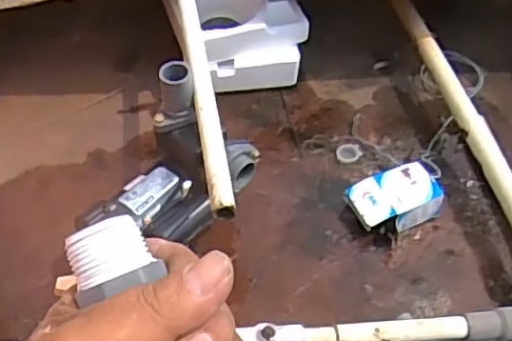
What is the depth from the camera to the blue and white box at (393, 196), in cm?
91.8
